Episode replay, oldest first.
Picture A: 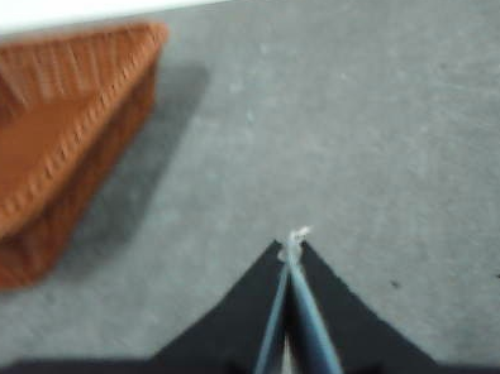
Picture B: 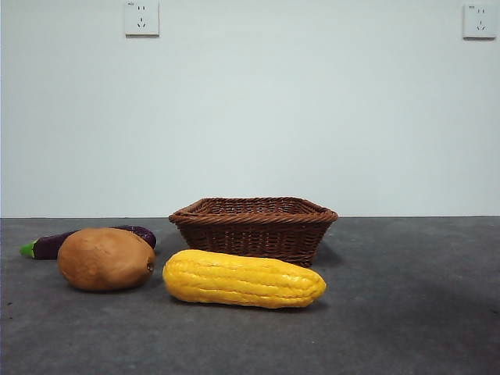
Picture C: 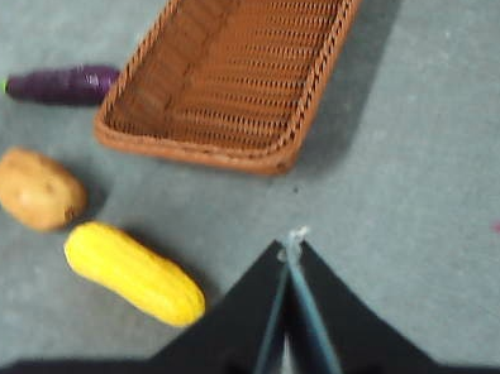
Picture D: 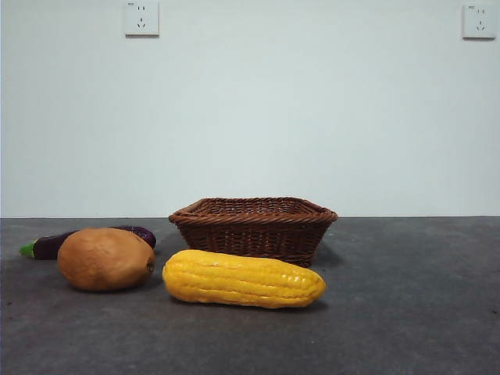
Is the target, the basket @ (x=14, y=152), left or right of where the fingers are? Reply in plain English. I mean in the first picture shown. My answer: left.
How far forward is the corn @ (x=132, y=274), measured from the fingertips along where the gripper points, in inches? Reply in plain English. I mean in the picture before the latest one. Around 9.1 inches to go.
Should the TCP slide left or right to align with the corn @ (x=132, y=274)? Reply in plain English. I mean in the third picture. It's left for the corn @ (x=132, y=274).
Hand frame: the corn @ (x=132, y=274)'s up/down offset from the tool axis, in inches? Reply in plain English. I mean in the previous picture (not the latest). Estimate: 6.5 inches down.
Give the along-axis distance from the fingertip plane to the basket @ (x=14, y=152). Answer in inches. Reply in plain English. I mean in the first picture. 12.7 inches more.
